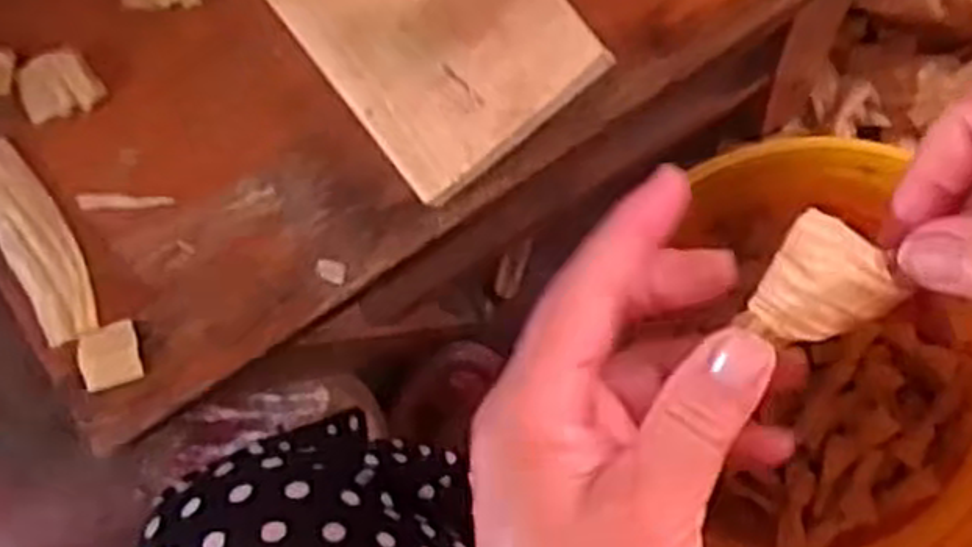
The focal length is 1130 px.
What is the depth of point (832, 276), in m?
0.289
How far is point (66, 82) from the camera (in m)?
0.389
